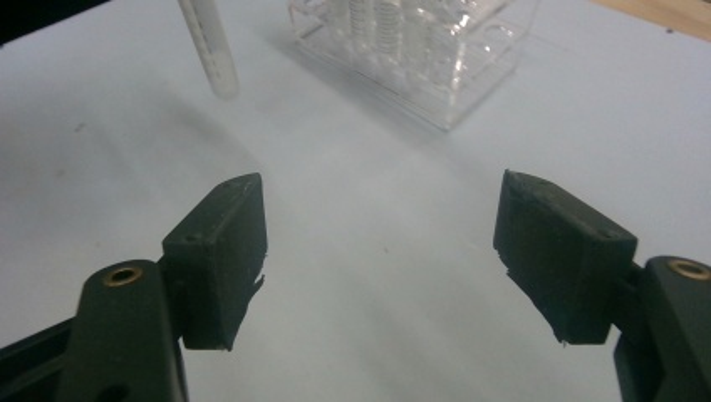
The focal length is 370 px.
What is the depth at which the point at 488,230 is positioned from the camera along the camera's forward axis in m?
0.195

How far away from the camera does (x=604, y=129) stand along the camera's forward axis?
0.228m

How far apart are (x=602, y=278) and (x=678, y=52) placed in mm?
290

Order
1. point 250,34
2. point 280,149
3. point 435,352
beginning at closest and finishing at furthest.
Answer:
point 435,352
point 280,149
point 250,34

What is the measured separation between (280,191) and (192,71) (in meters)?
0.145

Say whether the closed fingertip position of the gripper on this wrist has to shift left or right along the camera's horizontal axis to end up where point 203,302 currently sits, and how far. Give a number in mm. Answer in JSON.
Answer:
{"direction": "left", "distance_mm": 38}

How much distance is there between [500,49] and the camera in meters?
0.265

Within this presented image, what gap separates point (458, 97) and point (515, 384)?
16.7 centimetres

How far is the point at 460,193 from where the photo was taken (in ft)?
0.684

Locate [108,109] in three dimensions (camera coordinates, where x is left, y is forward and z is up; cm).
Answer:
(18.1, 26.5, 6.7)

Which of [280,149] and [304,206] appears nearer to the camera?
[304,206]

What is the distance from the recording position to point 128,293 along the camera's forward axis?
0.063 meters

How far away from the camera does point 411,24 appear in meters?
0.203

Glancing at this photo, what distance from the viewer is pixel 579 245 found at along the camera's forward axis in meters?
0.072

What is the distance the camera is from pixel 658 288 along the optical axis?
0.205ft

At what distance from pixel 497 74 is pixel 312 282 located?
0.189 meters

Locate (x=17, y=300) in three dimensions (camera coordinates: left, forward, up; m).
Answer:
(0.175, 0.188, -0.052)

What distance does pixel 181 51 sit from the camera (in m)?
0.300

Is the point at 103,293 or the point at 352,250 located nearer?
the point at 103,293

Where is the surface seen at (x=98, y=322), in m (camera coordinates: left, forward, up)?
(0.041, 0.057, -0.019)

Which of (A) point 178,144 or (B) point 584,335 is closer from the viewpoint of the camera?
(B) point 584,335

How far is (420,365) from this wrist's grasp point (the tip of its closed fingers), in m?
0.085

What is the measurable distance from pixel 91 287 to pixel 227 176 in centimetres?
16.6

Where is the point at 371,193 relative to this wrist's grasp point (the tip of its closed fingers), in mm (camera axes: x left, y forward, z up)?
(-1, 100, 11)

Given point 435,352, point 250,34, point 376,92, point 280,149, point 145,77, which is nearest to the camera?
point 435,352

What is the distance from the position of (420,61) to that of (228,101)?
13.8 cm

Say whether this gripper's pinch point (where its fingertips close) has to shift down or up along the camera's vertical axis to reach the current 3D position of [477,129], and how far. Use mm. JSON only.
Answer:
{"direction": "up", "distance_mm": 52}
